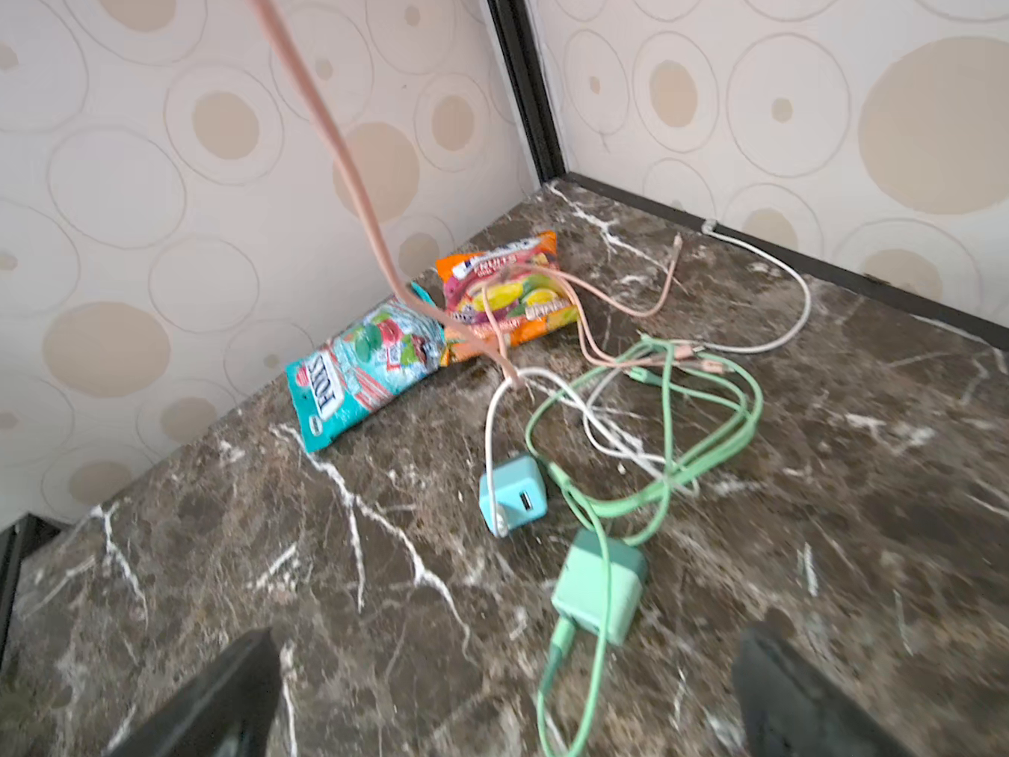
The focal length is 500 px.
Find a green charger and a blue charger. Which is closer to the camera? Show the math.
Green charger: pixel (593, 589), depth ~ 27.6 cm
Blue charger: pixel (513, 494), depth ~ 33.4 cm
Comparison: 27.6 < 33.4
Answer: green charger
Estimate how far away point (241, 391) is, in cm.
61.6
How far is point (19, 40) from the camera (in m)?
0.40
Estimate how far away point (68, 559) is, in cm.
48.0
